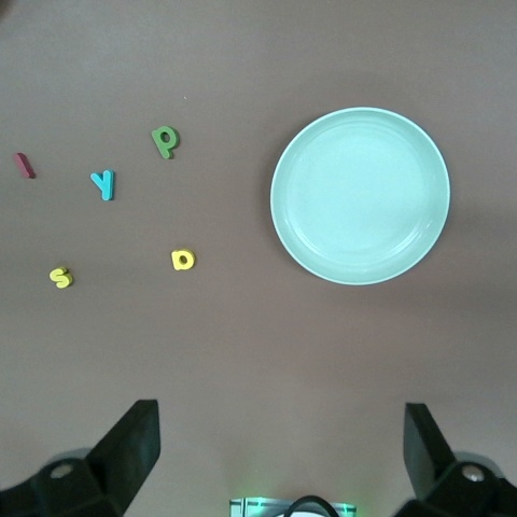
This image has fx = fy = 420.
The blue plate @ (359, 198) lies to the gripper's right.
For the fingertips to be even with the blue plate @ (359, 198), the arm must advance 0.328 meters.
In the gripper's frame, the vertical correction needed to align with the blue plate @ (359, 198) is 0.093 meters up.
